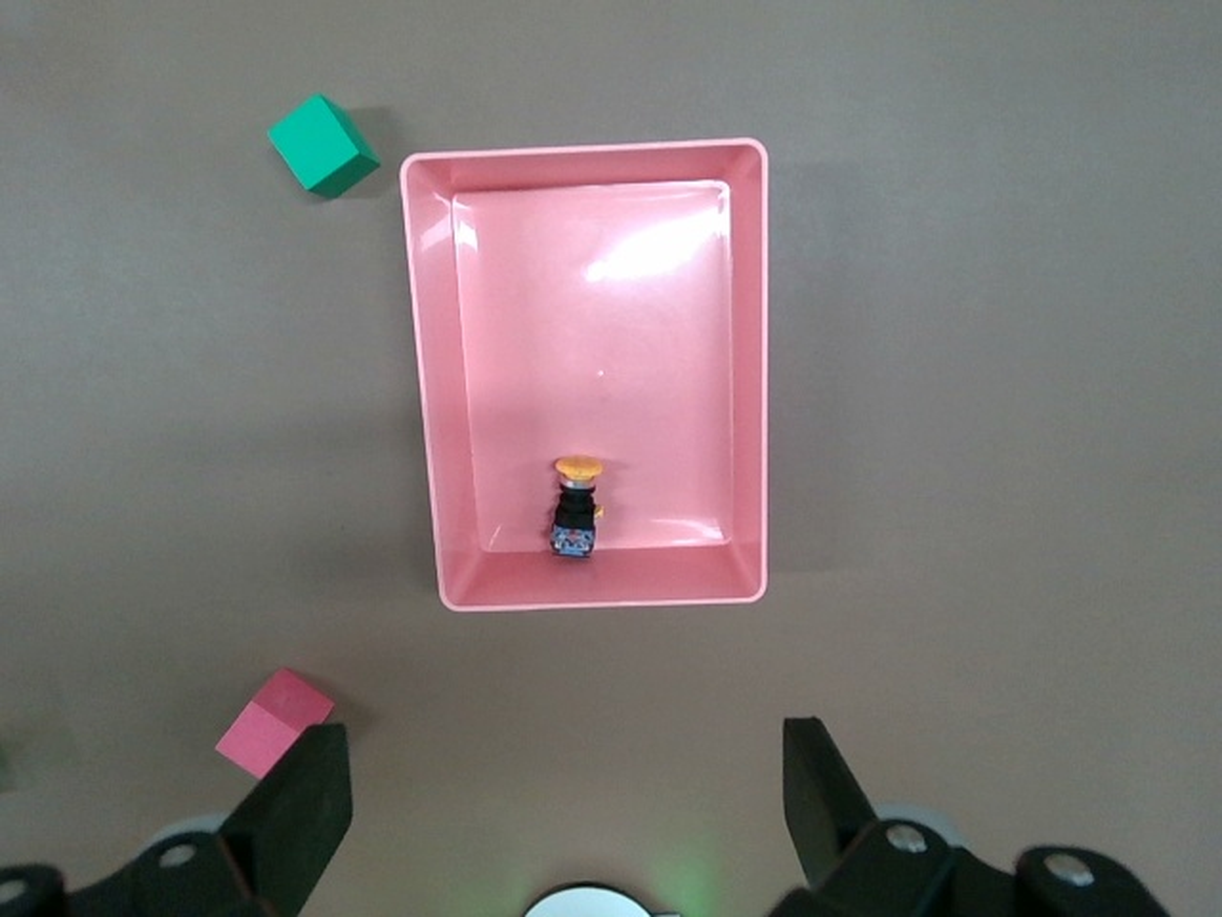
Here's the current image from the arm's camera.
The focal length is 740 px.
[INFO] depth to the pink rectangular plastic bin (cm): 59
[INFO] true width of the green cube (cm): 6
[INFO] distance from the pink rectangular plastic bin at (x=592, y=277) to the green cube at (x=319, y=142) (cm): 22
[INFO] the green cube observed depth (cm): 52
